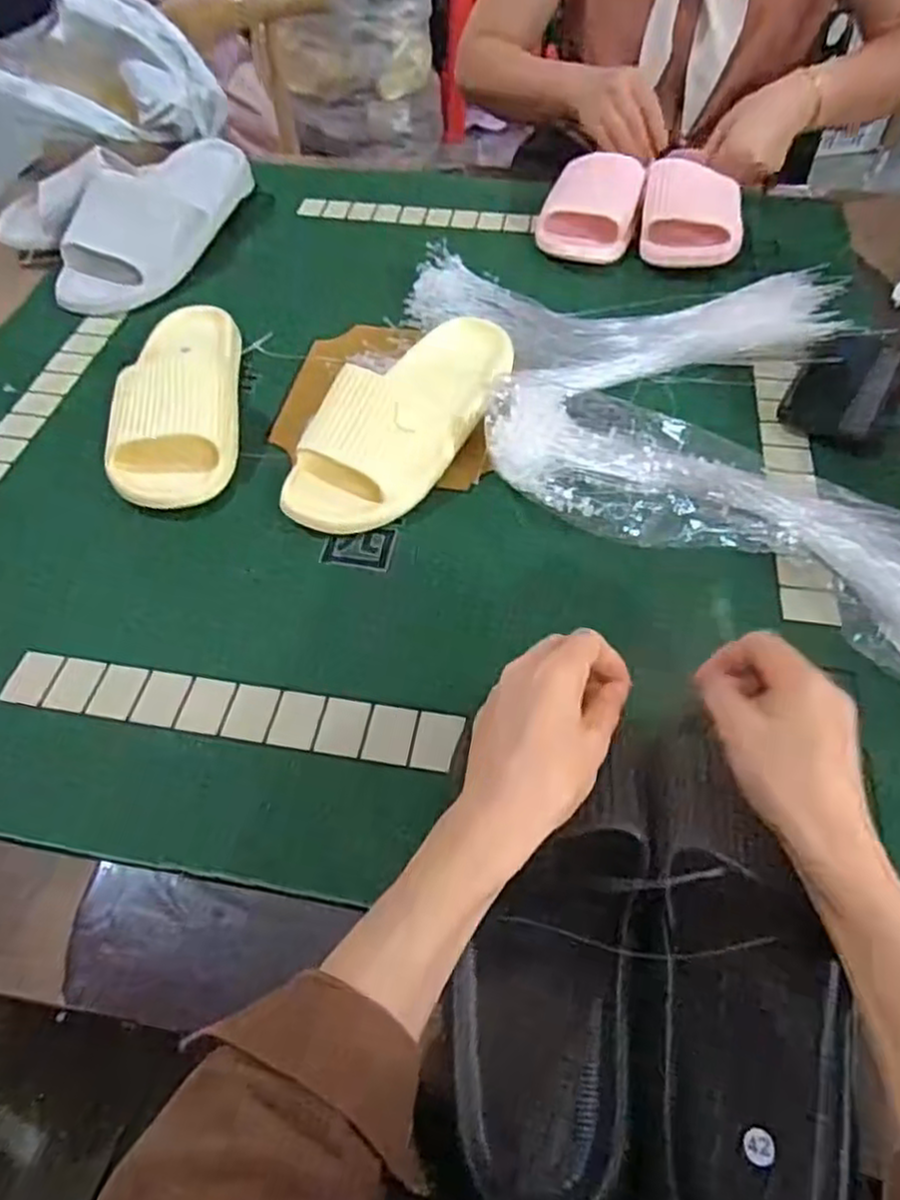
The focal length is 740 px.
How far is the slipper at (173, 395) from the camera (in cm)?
65.0
